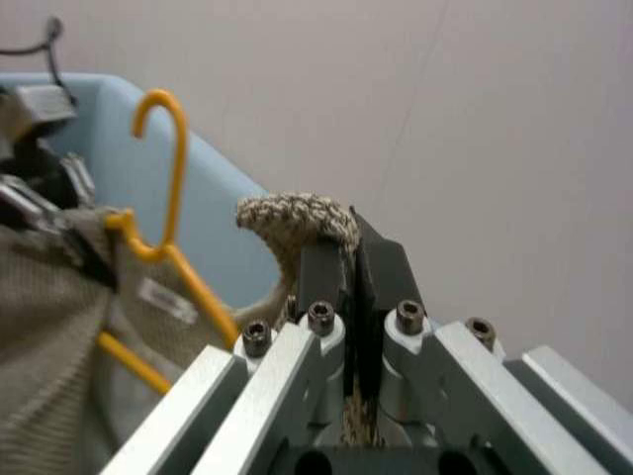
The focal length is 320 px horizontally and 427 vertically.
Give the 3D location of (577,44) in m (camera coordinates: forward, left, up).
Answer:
(0.550, -0.456, 0.250)

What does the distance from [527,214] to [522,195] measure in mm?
28

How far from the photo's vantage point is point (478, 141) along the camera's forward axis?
0.638m

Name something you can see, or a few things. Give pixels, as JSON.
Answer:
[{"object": "yellow hanger", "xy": [178, 178]}, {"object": "knit garment", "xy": [40, 336]}]

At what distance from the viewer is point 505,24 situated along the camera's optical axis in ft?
1.982

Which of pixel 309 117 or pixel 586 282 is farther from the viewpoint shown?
pixel 309 117

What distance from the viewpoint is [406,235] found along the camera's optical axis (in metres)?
0.717

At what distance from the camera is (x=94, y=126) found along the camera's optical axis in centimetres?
132.0

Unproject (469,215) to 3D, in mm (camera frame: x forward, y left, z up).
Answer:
(654, -318, 34)

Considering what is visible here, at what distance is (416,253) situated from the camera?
2.320ft

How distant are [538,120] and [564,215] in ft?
0.449

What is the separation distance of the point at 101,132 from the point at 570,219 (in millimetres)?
1525

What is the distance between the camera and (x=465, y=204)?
0.656 meters

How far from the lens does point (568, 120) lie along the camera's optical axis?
22.09 inches

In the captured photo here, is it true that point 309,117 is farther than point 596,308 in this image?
Yes

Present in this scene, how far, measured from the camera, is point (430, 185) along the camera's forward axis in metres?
0.691

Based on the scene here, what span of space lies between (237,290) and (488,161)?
616 mm
